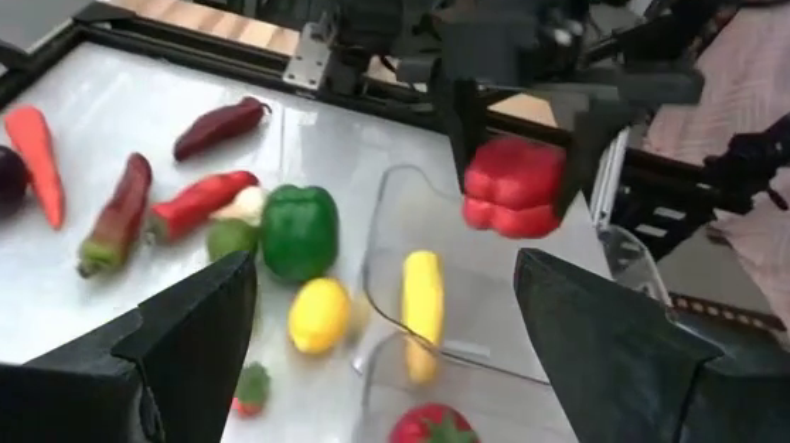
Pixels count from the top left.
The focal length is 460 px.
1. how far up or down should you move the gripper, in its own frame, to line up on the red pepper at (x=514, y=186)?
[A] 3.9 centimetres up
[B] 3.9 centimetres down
[B]
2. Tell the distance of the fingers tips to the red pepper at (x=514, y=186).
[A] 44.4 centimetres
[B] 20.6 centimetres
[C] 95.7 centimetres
[B]
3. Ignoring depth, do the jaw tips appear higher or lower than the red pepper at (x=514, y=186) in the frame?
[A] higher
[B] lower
[B]
